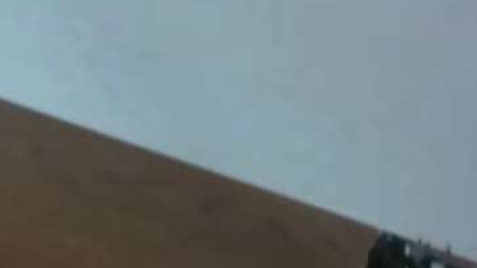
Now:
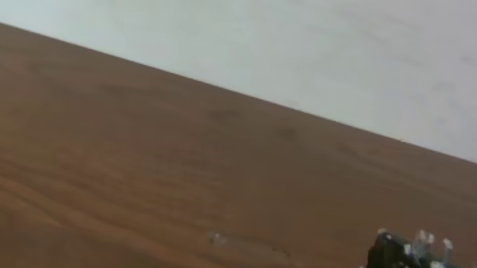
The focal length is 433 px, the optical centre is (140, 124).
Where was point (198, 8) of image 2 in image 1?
[194, 100]
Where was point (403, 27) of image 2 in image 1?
[386, 127]
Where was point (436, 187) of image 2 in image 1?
out of view
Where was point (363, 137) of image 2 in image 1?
[350, 228]
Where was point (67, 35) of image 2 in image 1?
[70, 116]
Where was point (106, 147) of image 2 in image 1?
[100, 243]
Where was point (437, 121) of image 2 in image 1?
[423, 215]
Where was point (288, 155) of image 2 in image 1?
[275, 251]
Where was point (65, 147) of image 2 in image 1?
[61, 243]
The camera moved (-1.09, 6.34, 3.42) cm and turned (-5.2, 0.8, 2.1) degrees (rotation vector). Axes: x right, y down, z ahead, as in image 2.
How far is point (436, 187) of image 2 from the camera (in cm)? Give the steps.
In image 1: out of view, so can't triangulate
Depth ≈ 50.3 cm
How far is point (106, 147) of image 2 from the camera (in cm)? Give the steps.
In image 1: (100, 243)
Lens distortion: small
Corrected for the turn = (100, 243) rotated by (5.2, -0.8, -2.1) degrees = (98, 203)
Shift in y = 203 − 147 = 56 px
Pixels from centre = 203 − 124 = 79 px
Depth = (focal length × move down − pixels from centre × move ahead) / shift = (433 × 6.34 − 79 × 3.42) / 56 = (2745.22 − 270.18) / 56 = 2475.04 / 56 = 44.2 cm
